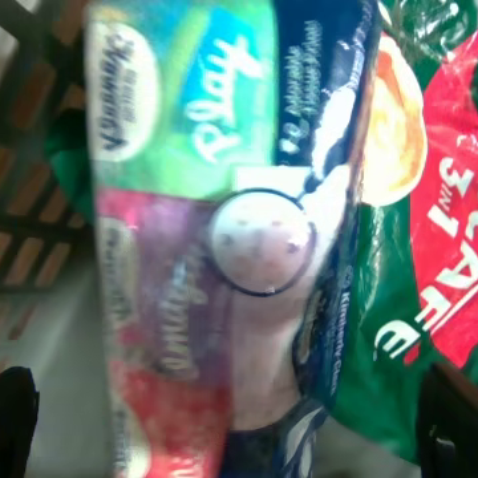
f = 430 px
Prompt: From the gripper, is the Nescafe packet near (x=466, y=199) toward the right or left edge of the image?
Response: right

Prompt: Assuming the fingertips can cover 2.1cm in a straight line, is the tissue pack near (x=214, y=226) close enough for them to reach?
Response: No

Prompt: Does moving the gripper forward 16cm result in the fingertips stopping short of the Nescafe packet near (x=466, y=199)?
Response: No

